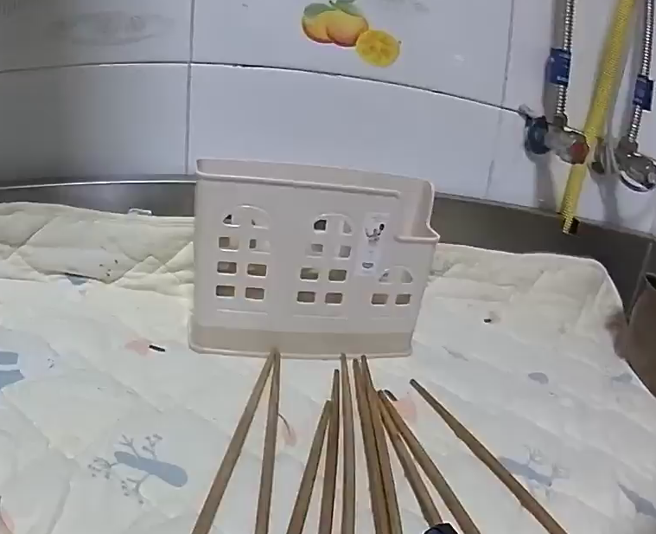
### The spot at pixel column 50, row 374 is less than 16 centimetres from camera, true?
no

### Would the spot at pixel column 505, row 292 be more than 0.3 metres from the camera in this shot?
yes

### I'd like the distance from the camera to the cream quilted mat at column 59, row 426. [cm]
29.4 centimetres

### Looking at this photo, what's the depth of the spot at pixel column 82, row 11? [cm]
39.8 centimetres

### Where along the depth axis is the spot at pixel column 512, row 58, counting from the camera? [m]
0.538 metres

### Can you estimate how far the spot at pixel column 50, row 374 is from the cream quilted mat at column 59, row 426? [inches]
2.3 inches

